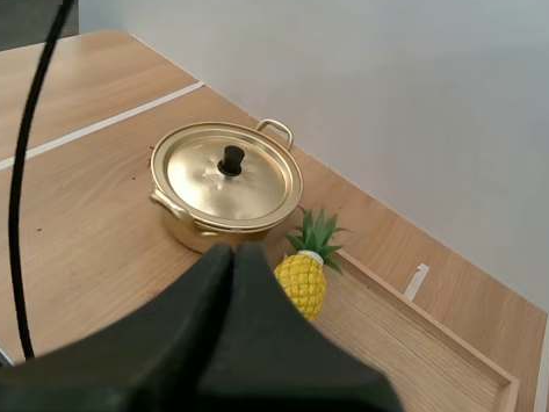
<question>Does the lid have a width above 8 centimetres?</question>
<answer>Yep</answer>
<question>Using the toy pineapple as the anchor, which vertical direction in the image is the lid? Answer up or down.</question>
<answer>Up</answer>
